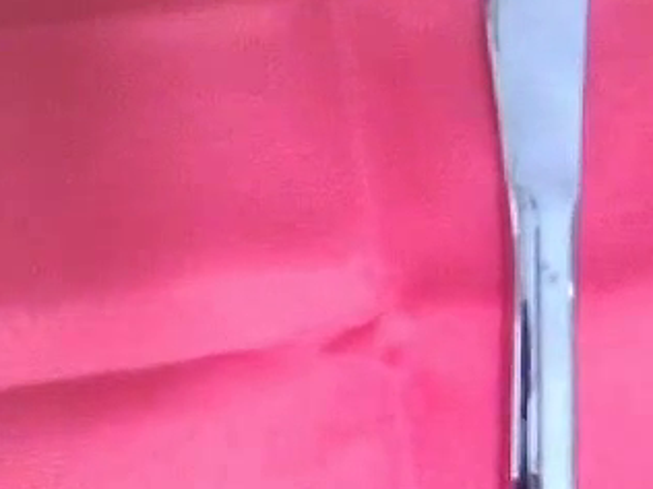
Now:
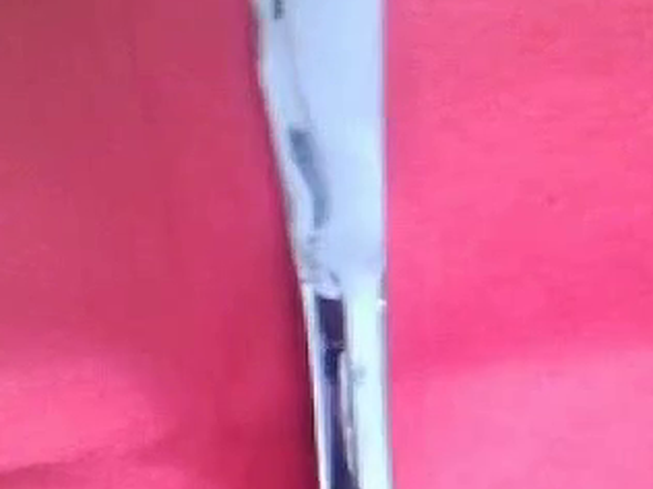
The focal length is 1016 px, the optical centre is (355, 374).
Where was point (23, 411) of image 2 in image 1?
[237, 307]
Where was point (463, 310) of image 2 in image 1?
[595, 238]
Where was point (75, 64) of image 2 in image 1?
[292, 34]
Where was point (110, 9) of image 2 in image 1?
out of view
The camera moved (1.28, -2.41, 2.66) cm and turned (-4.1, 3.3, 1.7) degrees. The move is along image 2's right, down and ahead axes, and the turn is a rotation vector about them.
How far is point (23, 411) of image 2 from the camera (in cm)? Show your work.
Match in image 1: (237, 307)
Lens distortion: small
Without the rotation = (237, 307) rotated by (4.1, -3.3, -1.7) degrees = (173, 237)
Shift in y = 237 − 411 = -174 px
Pixels from centre = 237 − 374 = -137 px
Depth = (focal length × move down − pixels from centre × move ahead) / shift = (1016 × (-2.41) − (-137) × 2.66) / (-174) = (-2448.56 − (-364.42)) / (-174) = -2084.14 / (-174) = 12.0 cm
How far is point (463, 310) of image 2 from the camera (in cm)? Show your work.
Match in image 1: (595, 238)
Lens distortion: small
Without the rotation = (595, 238) rotated by (4.1, -3.3, -1.7) degrees = (531, 159)
Shift in y = 159 − 310 = -151 px
Pixels from centre = 159 − 374 = -215 px
Depth = (focal length × move down − pixels from centre × move ahead) / shift = (1016 × (-2.41) − (-215) × 2.66) / (-151) = (-2448.56 − (-571.9)) / (-151) = -1876.66 / (-151) = 12.4 cm
